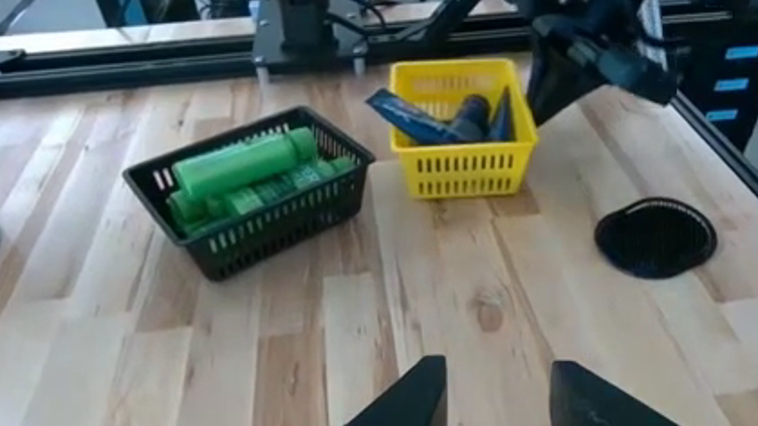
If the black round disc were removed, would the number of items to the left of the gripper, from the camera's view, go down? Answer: No
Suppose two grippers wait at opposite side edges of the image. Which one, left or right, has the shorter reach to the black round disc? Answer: Right
